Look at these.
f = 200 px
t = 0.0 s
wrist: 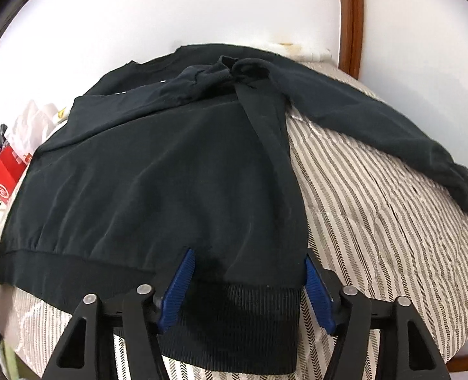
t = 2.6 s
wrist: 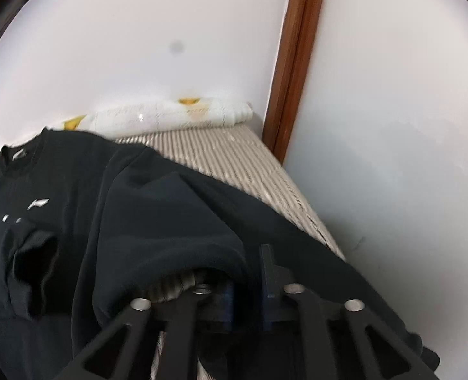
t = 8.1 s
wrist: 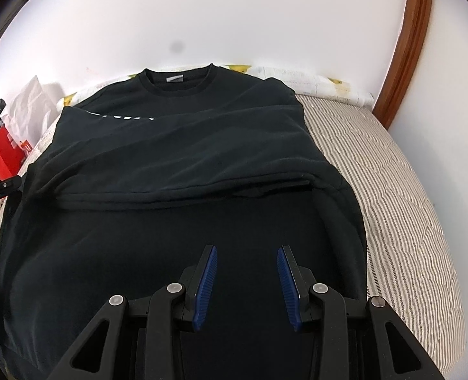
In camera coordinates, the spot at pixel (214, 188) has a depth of 19.2 cm.
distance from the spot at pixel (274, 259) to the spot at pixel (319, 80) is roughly 43.6 cm
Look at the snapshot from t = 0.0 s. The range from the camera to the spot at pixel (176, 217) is 13.7 cm.
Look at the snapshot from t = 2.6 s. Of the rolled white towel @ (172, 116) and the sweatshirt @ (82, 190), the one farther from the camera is the rolled white towel.
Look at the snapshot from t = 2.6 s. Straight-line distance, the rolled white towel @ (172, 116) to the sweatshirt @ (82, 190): 20.4 cm.
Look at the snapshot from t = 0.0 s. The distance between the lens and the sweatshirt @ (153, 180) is 15.3 cm.
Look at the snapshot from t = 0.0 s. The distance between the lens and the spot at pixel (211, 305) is 9.6 cm.
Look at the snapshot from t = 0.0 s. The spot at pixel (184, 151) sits 17.0 cm from the camera.
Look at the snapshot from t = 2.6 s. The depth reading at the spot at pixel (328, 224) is 37.8 cm.
